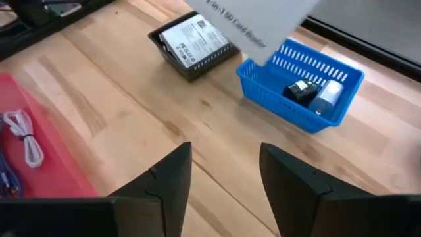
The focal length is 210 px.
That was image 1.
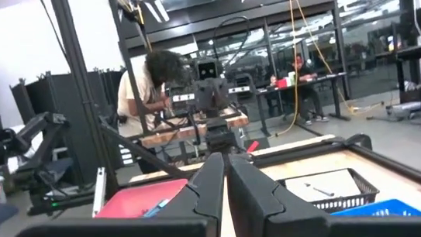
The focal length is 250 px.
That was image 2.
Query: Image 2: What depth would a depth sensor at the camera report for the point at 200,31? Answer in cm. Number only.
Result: 467.1
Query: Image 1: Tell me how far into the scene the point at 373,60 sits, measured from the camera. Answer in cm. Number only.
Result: 39.2
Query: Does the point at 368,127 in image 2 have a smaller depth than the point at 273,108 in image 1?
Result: Nope
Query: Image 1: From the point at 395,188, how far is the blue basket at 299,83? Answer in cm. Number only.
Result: 18.8
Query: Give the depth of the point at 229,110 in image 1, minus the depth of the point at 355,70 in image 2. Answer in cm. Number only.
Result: -433.5
